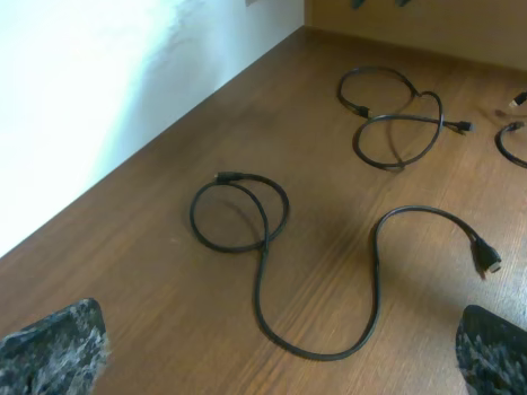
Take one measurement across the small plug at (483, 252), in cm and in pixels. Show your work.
True size ≈ 4.9 cm
Edges: (476, 237), (494, 273)
Size in pixels = √((494 - 476)² + (273 - 237)²) = 40 px
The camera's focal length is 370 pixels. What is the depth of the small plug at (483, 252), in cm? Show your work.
Depth = focal length × true size / size in pixels = 370 × 4.9 / 40 = 45.3 cm
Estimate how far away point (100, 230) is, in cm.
53.3
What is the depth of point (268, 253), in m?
0.491
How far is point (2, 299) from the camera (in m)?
0.463
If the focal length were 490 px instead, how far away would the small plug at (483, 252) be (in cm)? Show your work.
Depth = focal length × true size / size in pixels = 490 × 4.9 / 40 = 60.0 cm
